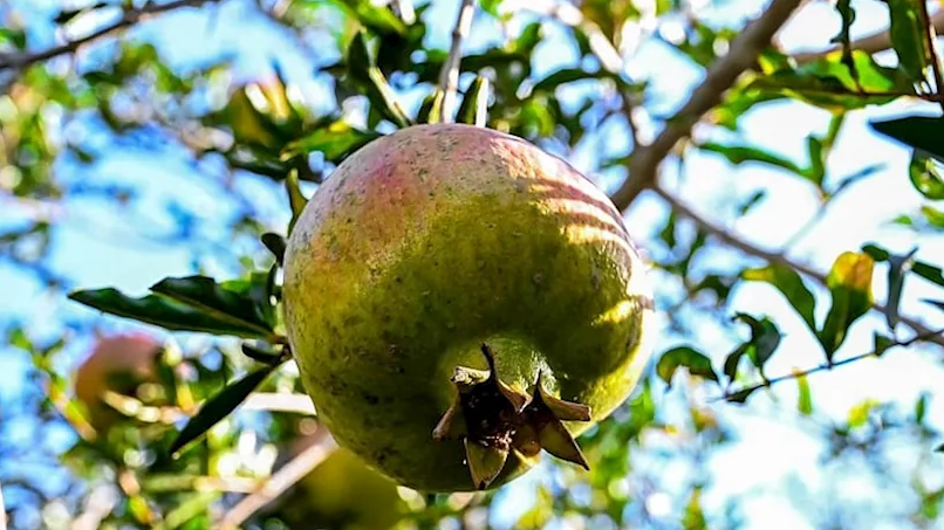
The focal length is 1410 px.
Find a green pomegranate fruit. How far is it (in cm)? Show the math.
Location: (460, 307)
Edges: (326, 184), (589, 424)
Size in the image = √((589 - 326)² + (424 - 184)²) = 356 px
Real size ≈ 8.6 cm
Distance from the camera = focal length × real size / size in the image = 1410 × 8.6 / 356 = 34.1 cm
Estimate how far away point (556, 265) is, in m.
0.336
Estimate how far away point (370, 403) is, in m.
0.346
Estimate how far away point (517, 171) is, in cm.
34.1
